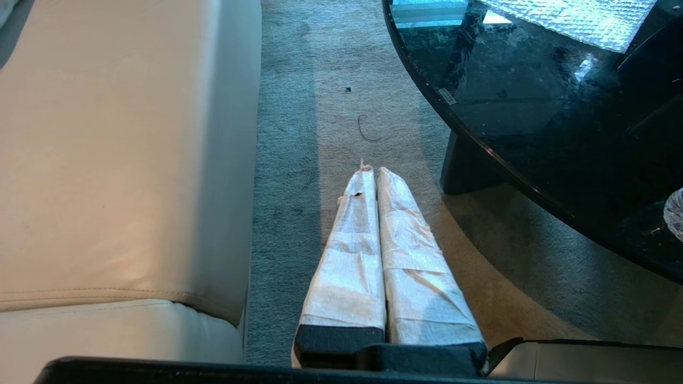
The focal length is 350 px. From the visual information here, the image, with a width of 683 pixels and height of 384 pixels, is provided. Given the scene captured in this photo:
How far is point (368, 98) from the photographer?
3.212ft

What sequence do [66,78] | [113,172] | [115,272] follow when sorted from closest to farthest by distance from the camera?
1. [115,272]
2. [113,172]
3. [66,78]

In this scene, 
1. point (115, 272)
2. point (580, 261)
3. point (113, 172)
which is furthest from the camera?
point (580, 261)

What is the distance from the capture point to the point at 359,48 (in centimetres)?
107.5

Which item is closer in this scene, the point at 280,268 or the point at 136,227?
the point at 136,227

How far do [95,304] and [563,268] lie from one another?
82.7 centimetres

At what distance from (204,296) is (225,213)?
0.112 metres

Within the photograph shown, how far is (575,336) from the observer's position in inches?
26.25

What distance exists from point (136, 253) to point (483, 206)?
2.371 feet

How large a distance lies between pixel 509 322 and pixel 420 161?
415mm

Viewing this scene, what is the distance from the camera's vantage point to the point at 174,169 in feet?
1.213

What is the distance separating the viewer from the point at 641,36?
17.35 inches

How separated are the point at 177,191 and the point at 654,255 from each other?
46.5 centimetres

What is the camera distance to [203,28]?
46.7cm

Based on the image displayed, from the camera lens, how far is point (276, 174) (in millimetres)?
866

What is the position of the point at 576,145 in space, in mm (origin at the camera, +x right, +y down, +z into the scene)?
(251, -55, 367)

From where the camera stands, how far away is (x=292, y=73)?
3.376ft

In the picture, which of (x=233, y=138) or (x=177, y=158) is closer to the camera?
(x=177, y=158)

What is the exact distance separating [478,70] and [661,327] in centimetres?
68.0

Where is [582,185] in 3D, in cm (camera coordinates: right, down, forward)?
(24.3, -1.2, 34.5)

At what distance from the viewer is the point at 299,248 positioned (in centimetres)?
77.4

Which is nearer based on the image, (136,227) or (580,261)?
(136,227)

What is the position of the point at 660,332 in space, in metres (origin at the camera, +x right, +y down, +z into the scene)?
(0.632, 0.266, 0.681)
